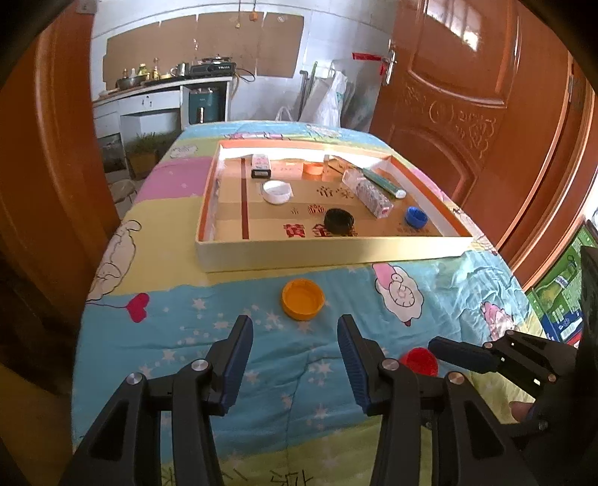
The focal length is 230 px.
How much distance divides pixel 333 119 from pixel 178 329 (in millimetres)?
1472

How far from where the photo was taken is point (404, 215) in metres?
0.276

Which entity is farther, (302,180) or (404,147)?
(404,147)

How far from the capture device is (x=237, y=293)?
0.166m

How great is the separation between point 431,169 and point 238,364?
33.69 inches

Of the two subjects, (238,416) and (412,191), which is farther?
(412,191)

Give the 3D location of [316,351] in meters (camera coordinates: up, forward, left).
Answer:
(-0.060, 0.145, -0.013)

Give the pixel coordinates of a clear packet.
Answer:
(368, 192)

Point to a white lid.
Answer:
(276, 191)

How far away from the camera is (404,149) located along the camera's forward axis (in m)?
0.784

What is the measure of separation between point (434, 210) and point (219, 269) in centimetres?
29.1

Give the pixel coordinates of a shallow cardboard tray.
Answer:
(329, 254)

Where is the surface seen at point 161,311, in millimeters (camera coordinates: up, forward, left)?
(-36, 143, 98)

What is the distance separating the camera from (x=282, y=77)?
4.955 ft

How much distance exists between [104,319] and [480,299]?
14.26 inches

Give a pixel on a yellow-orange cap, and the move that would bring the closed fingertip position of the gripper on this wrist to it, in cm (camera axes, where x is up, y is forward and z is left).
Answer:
(302, 299), offset (0.7, 3.4, -0.4)

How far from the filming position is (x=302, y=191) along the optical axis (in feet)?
0.867

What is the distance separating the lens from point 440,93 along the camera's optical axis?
51.7 cm

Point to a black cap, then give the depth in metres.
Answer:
(339, 221), 0.226 metres

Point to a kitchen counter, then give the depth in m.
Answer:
(161, 87), 0.966 m

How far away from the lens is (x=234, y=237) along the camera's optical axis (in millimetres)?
202

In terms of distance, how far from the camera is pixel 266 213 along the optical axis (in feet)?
0.753

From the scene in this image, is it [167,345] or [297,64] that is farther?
[297,64]
